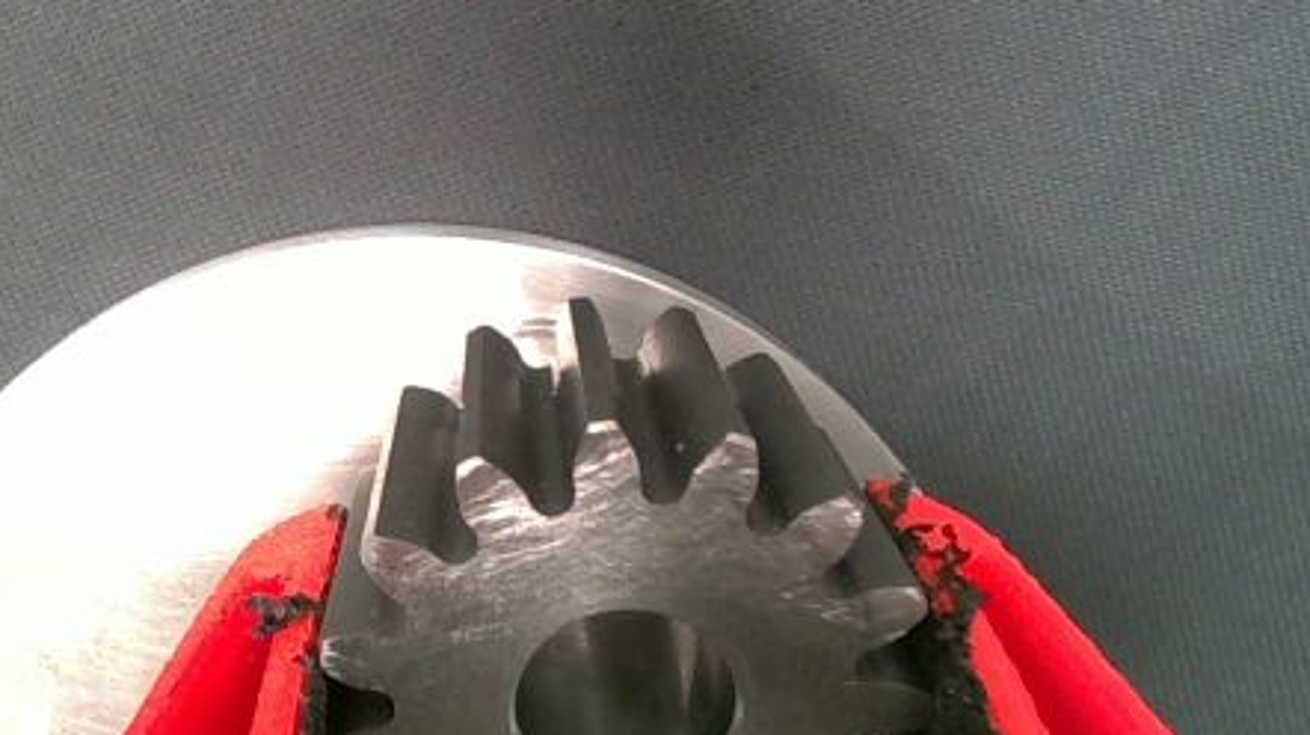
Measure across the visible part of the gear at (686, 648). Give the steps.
Real span: about 4.0 cm
Edges: (360, 540), (917, 725)
Span in the image = sqrt((917 - 360)^2 + (725 - 540)^2) = 587 px
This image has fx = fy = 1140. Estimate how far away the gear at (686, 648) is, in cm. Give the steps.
Depth = focal length * real span / span in the image = 1140 * 4.0 / 587 = 7.8 cm
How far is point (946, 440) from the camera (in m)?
0.137
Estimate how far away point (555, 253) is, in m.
0.123
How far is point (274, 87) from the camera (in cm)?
12.5
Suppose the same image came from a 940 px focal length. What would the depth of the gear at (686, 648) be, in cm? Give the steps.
Depth = focal length * real span / span in the image = 940 * 4.0 / 587 = 6.4 cm
